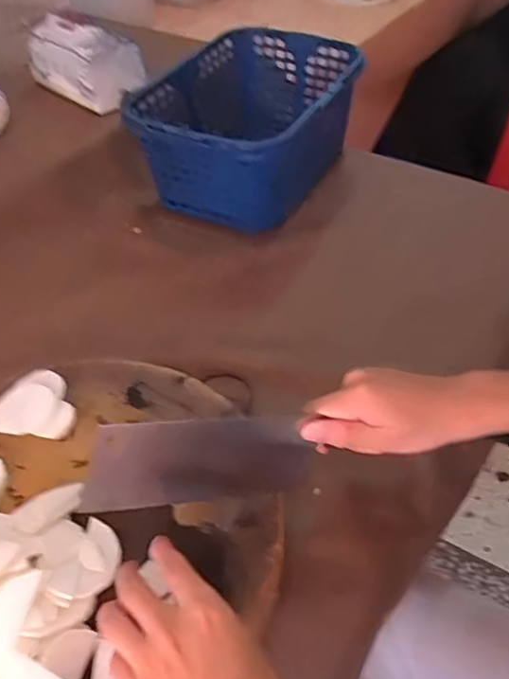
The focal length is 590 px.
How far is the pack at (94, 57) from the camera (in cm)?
85.2
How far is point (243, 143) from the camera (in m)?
0.757
